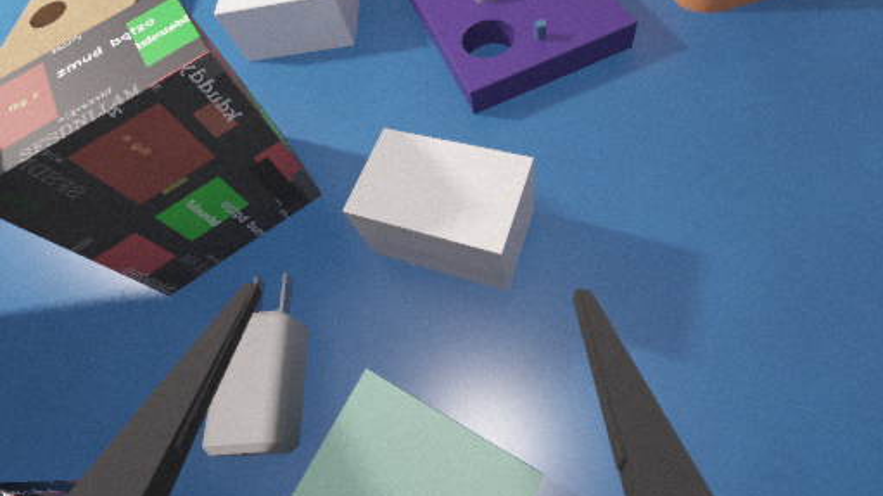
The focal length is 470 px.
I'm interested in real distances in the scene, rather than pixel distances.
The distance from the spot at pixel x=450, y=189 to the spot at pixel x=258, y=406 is 99 mm.
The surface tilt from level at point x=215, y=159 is 90 degrees.
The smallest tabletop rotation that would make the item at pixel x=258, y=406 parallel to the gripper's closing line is 85 degrees.
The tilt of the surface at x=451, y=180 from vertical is 90 degrees.
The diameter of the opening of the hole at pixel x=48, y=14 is 26 mm.
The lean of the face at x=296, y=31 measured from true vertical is 0 degrees.
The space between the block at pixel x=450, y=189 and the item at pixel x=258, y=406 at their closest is 34 mm.
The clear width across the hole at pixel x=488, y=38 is 27 mm.
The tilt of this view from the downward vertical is 26 degrees.
